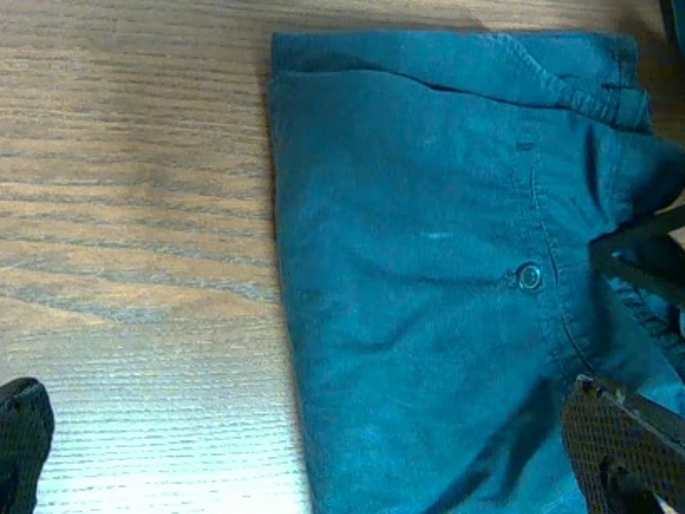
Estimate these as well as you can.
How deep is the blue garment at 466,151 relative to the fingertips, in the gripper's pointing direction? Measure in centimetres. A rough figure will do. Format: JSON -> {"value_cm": 22}
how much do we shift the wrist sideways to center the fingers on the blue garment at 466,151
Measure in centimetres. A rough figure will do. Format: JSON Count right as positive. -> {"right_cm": 9}
